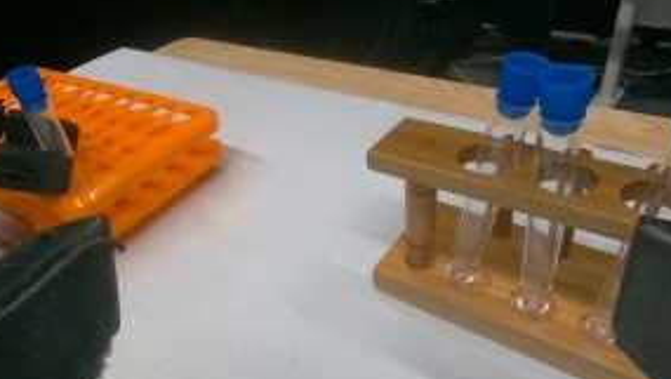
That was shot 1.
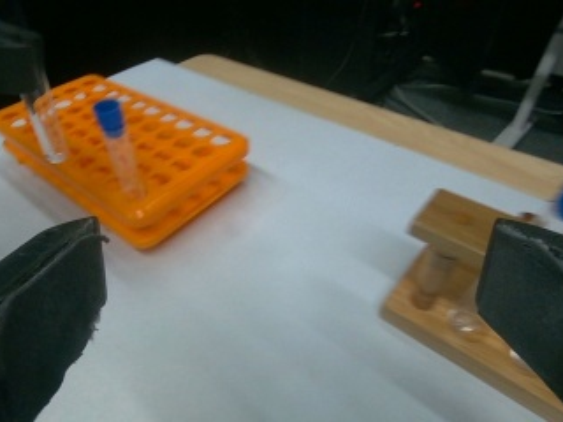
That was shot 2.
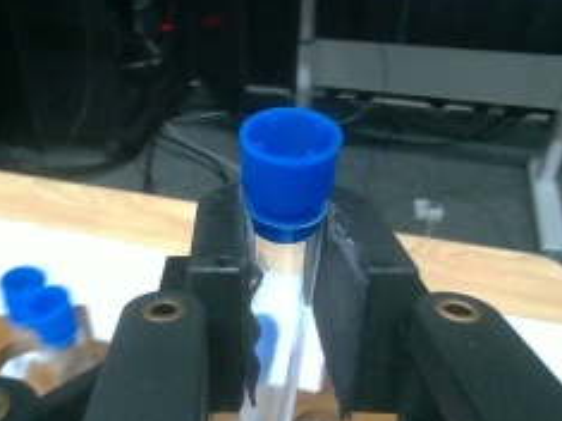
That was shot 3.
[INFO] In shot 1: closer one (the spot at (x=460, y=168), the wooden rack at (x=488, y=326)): spot at (x=460, y=168)
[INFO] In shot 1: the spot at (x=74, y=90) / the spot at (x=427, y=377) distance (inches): 14.0
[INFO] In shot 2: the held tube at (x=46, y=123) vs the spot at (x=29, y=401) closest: spot at (x=29, y=401)
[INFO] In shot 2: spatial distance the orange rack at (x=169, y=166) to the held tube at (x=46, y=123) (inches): 4.2
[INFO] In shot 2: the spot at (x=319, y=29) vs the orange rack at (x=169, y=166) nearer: orange rack at (x=169, y=166)
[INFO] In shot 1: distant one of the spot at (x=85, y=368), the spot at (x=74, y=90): spot at (x=74, y=90)
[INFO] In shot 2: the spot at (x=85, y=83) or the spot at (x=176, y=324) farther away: spot at (x=85, y=83)
